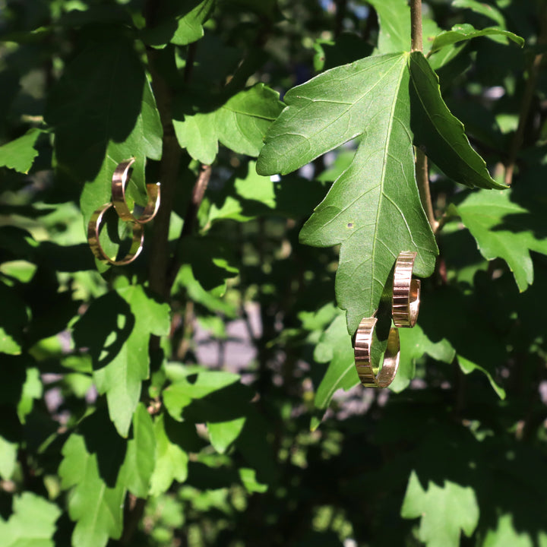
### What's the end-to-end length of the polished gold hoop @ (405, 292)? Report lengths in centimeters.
Roughly 2.0 centimeters.

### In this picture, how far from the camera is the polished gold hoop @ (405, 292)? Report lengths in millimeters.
Roughly 252 millimeters.

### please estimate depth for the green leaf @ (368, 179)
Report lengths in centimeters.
Roughly 26.5 centimeters.

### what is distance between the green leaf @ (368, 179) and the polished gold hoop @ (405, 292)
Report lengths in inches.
Roughly 1.4 inches.

